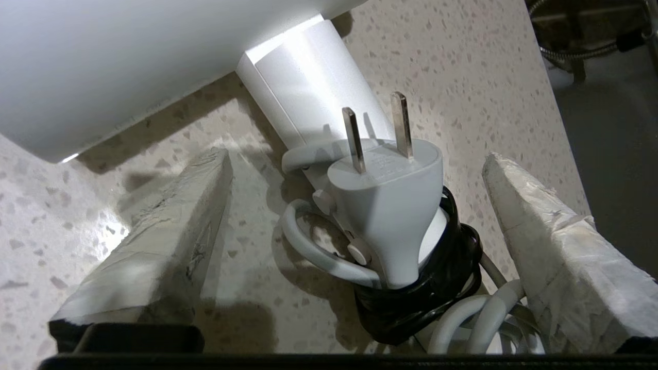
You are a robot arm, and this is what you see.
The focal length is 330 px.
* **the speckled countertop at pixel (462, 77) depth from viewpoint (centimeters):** 21.2
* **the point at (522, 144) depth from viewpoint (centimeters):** 23.0
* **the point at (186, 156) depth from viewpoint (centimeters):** 14.4
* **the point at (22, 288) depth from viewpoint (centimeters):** 11.7
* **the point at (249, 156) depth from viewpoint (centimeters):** 15.5
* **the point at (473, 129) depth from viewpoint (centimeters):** 21.1
